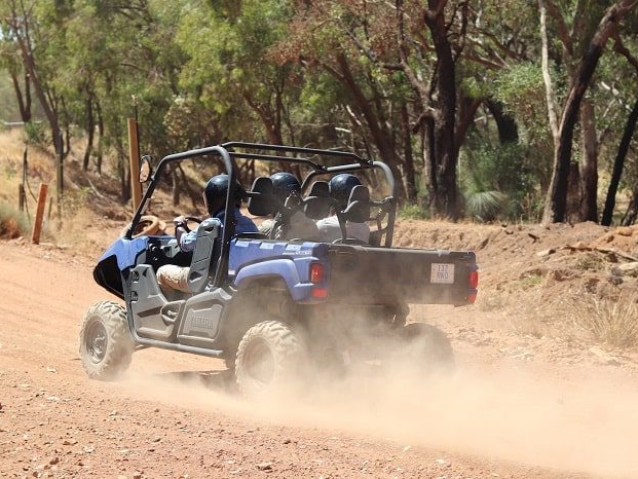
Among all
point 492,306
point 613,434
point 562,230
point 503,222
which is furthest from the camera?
point 503,222

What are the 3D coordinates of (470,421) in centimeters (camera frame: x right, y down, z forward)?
(105, 127, 766)

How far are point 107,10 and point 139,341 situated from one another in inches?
1392

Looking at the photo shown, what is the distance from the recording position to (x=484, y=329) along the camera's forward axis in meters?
13.3

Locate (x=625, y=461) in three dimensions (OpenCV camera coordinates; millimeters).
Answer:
(1809, 1309, 6476)

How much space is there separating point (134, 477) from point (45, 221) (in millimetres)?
18263

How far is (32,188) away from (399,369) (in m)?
34.1

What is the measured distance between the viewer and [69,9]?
42948 millimetres

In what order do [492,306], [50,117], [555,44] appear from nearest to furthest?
[492,306] < [555,44] < [50,117]

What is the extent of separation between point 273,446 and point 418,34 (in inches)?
860

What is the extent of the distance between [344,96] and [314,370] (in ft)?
88.2

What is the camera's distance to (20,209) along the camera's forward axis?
2406 centimetres

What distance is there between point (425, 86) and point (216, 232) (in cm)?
1880

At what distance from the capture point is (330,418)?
7.42 m

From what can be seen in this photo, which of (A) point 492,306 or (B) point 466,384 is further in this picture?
(A) point 492,306

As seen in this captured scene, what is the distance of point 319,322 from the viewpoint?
26.9 ft

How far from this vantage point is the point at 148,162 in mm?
8526

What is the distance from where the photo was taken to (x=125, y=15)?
1730 inches

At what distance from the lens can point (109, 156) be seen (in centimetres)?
4941

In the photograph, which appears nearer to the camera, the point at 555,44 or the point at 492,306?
the point at 492,306

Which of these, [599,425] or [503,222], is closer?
[599,425]

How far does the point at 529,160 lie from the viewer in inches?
1259

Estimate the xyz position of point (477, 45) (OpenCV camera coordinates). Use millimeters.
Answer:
(4464, -5464, 30974)
